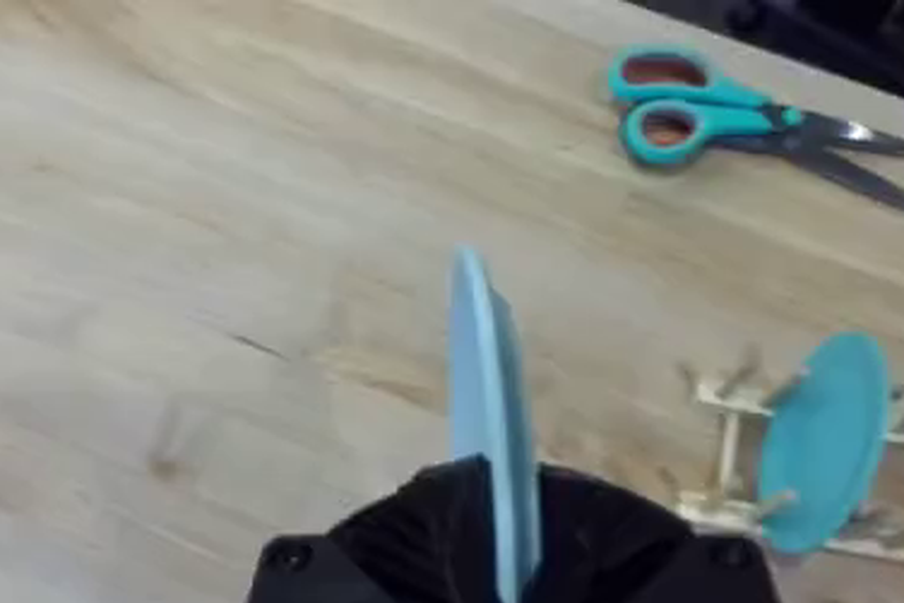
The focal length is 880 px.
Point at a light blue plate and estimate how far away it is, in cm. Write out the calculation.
Location: (821, 455)
Opposite edges: (787, 554), (860, 335)
Apparent size = √((860 - 787)² + (554 - 335)²) = 231 px
True size ≈ 11.2 cm
Distance = focal length × true size / apparent size = 880 × 11.2 / 231 = 42.7 cm
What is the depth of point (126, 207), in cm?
52.8
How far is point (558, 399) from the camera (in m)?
0.507
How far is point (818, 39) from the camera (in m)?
1.658
